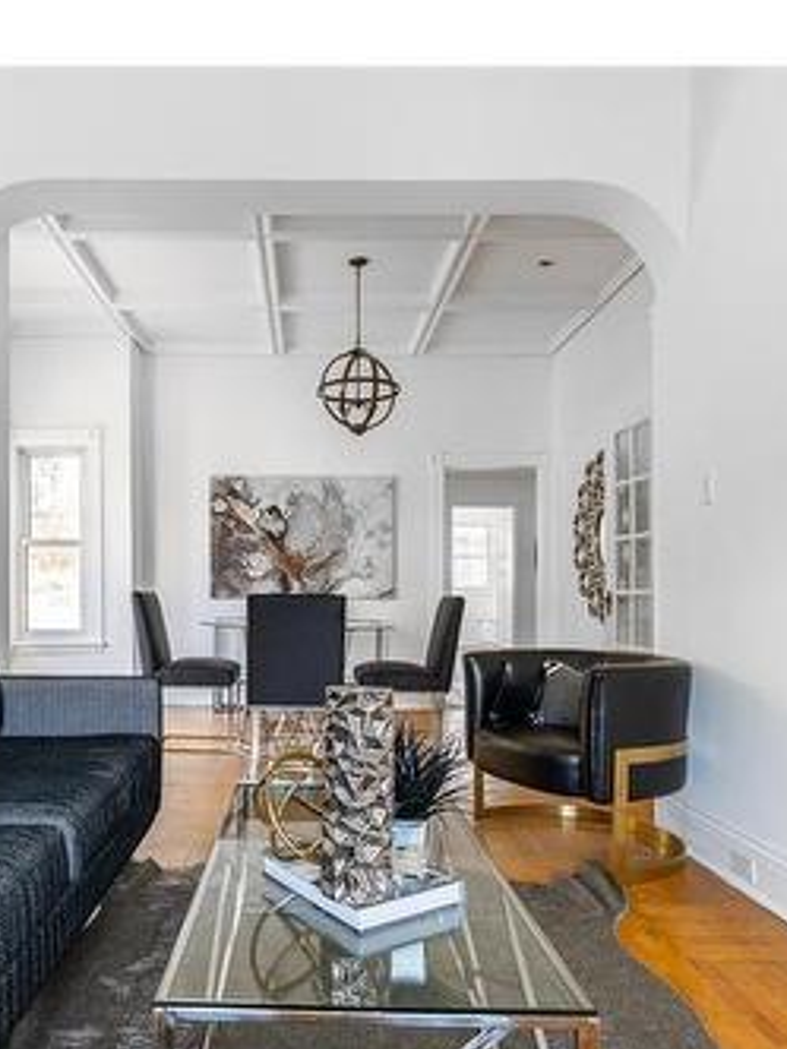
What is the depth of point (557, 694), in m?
3.80
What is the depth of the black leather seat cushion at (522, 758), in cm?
335.8
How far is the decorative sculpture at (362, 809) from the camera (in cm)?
162.4
